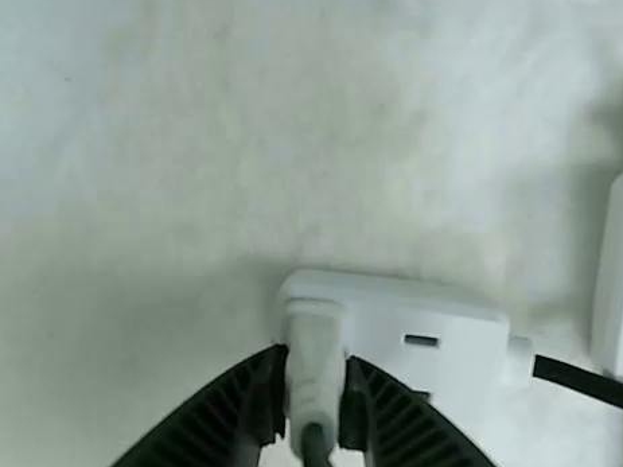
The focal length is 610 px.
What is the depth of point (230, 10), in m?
0.121
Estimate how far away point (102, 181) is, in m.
0.132
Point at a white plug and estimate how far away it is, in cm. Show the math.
Location: (315, 385)
Endpoints: (285, 378), (345, 378)
Span in pixels = 345 - 285 = 60 px
True span ~ 1.2 cm
Distance from the camera = focal length * true span / span in pixels = 610 * 1.2 / 60 = 12.2 cm
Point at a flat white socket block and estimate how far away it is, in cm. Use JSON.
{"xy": [420, 338], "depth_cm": 14.1}
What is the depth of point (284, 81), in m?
0.125
